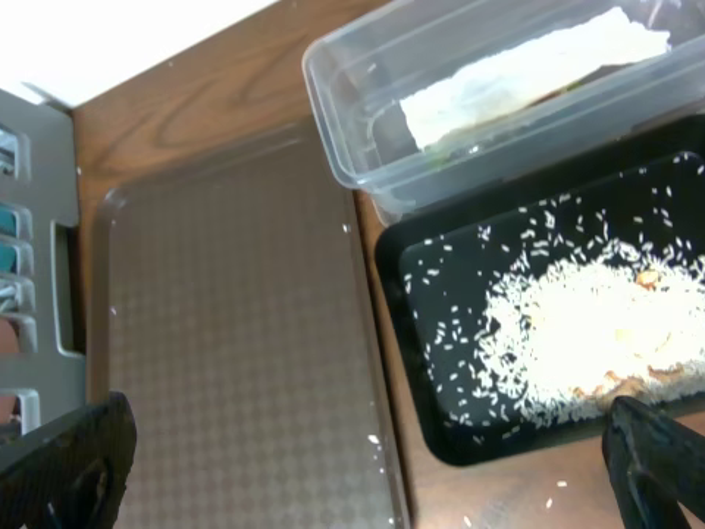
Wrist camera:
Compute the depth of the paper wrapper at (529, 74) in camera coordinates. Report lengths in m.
0.394
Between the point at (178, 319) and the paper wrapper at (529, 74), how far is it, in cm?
39.4
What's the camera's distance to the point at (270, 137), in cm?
48.8
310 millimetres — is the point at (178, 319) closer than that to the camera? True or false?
False
